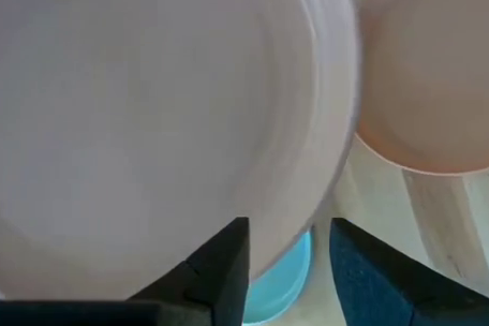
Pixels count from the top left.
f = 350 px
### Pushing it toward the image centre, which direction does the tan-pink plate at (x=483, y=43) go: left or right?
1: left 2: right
1

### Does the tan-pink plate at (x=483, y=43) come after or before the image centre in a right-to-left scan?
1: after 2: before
2

